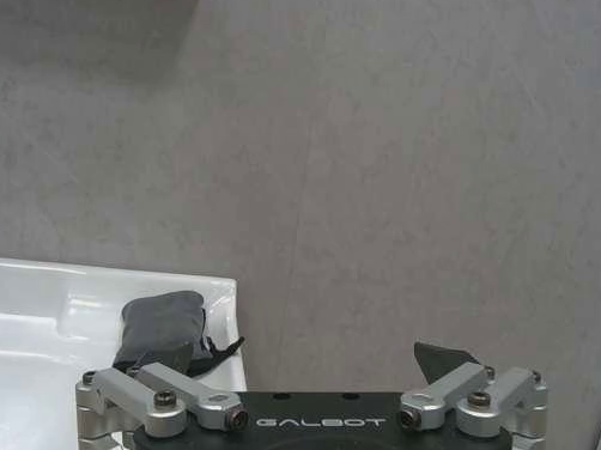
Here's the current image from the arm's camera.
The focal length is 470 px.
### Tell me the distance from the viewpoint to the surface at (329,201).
About 0.670 m

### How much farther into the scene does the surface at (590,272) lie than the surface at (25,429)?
About 0.308 m

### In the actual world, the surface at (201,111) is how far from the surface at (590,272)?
About 0.658 m

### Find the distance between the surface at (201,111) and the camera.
About 0.612 m

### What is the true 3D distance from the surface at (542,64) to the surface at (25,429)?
About 0.805 m

